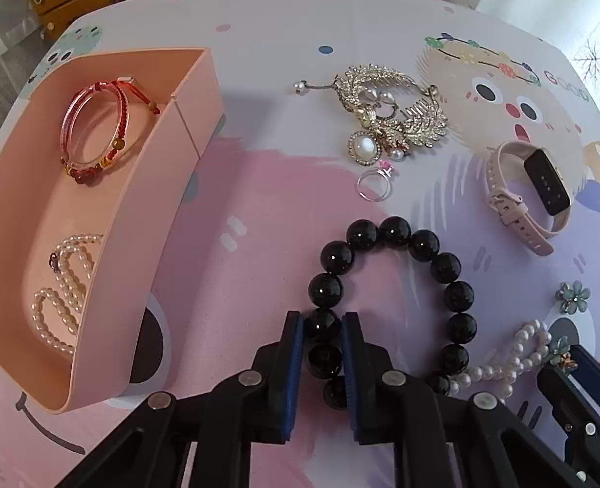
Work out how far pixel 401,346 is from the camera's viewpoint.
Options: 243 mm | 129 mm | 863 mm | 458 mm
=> 129 mm
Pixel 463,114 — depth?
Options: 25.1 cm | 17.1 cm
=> 17.1 cm
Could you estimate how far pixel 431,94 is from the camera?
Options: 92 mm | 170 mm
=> 170 mm
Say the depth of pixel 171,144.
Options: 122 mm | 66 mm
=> 122 mm
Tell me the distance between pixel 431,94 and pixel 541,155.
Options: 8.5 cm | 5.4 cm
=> 8.5 cm
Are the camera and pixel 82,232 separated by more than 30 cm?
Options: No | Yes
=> No
